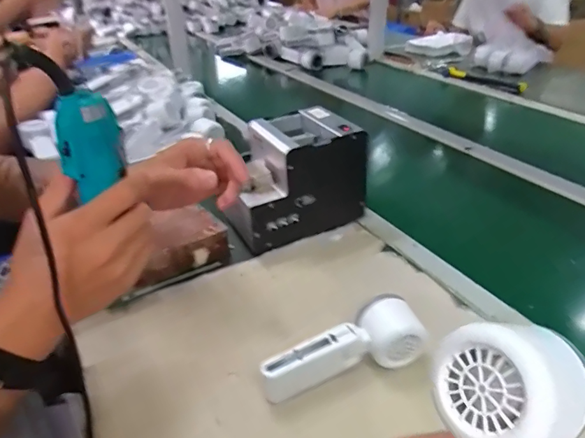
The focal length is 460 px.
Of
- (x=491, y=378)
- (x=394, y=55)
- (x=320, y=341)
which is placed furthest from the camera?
(x=394, y=55)

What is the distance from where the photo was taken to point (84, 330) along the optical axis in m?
0.51

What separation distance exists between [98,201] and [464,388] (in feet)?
0.97

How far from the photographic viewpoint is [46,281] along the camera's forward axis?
36.9cm

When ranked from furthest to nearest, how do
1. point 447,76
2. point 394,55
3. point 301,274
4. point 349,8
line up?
point 349,8 > point 394,55 > point 447,76 > point 301,274

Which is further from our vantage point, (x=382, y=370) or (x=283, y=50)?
(x=283, y=50)

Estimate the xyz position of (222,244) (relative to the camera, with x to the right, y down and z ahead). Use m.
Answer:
(-0.095, 0.035, 0.628)

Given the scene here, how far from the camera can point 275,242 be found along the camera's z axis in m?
0.63

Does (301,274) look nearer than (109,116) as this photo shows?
No

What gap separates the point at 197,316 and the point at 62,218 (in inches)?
8.54

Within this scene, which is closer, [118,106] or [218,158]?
[218,158]

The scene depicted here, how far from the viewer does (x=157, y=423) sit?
41.8 centimetres

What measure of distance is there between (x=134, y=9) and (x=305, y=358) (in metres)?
1.98

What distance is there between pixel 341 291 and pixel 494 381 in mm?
364

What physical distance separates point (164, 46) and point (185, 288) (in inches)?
63.50

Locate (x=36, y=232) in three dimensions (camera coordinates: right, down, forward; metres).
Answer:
(-0.208, 0.011, 0.374)

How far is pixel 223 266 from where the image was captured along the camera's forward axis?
0.62 m

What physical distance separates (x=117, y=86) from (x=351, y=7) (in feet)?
4.42

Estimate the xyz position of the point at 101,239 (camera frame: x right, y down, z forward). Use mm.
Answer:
(-155, 16, 373)

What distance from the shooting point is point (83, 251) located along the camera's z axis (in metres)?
0.37

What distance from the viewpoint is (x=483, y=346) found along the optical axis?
0.21 m

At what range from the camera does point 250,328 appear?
1.715 feet

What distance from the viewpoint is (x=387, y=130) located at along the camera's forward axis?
4.600 feet
